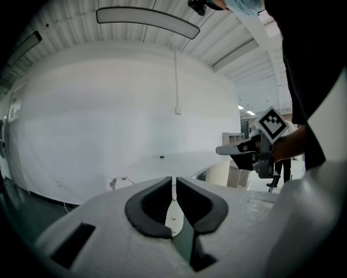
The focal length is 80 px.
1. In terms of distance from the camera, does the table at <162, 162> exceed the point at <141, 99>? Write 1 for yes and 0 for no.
0
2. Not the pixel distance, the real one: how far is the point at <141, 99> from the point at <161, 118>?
Roughly 13.2 inches.
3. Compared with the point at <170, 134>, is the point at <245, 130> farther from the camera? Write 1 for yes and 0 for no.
1
